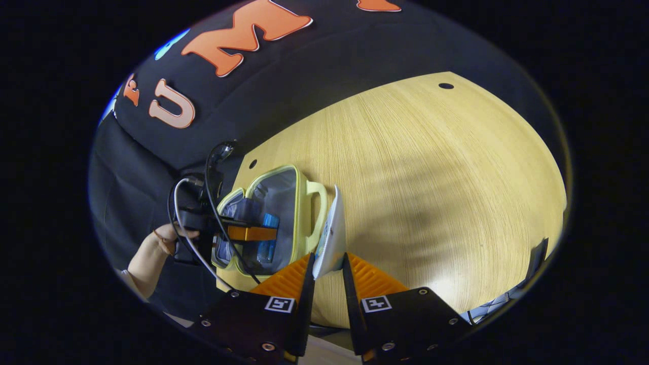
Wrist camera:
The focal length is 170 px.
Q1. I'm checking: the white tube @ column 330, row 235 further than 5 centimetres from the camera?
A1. yes

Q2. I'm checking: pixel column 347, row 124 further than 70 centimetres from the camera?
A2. no

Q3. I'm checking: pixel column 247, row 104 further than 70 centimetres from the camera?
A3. no

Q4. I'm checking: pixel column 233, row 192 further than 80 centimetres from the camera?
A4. no

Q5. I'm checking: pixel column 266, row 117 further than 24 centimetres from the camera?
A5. yes

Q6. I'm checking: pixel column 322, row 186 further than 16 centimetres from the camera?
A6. yes

